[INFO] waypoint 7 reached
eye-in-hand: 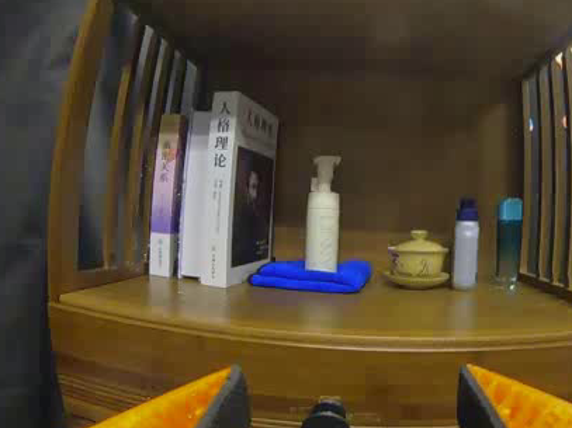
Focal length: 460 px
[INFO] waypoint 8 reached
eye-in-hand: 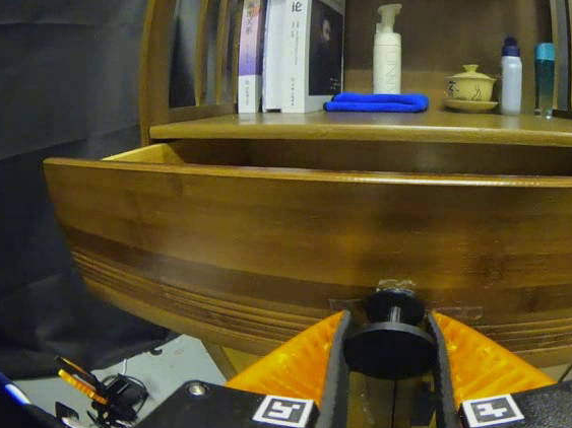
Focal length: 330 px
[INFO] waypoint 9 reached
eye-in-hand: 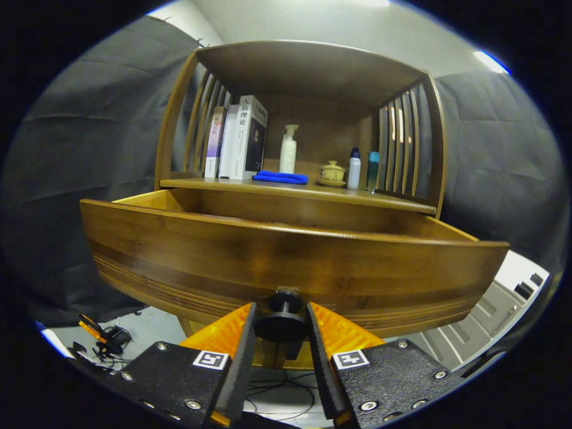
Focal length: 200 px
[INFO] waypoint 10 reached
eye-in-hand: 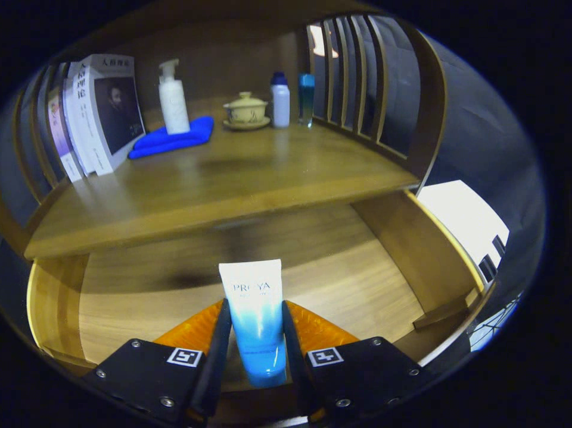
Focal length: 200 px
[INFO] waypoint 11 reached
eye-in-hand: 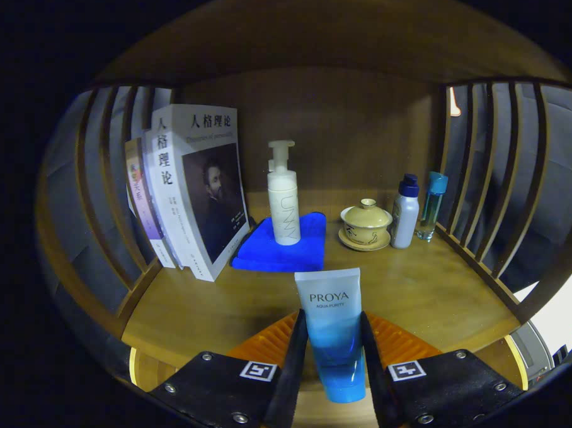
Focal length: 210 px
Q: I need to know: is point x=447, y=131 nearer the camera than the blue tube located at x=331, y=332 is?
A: No.
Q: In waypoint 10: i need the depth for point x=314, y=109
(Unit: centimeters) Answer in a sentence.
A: I'd say 39.6 centimetres.
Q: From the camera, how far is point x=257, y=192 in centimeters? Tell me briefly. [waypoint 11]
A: Approximately 40.0 centimetres.
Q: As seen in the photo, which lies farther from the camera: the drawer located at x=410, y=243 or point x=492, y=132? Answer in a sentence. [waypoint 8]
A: Point x=492, y=132 is further.
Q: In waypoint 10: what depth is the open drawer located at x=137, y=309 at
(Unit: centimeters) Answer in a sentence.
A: Its depth is about 15.3 centimetres.
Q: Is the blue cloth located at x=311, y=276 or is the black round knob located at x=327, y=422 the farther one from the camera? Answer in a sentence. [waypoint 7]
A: The blue cloth is further away.
